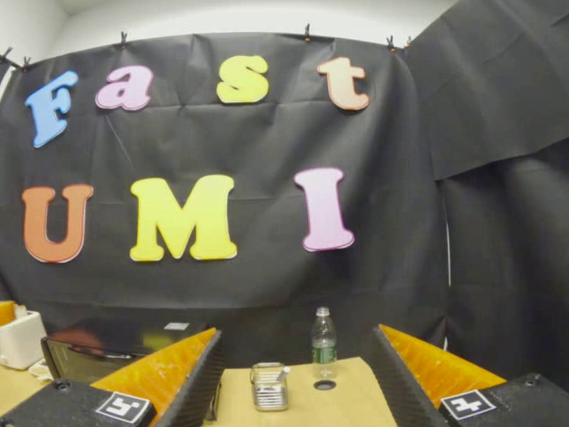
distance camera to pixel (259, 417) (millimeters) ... 487
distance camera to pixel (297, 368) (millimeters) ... 766
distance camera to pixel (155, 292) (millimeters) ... 865
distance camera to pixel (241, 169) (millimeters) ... 1015
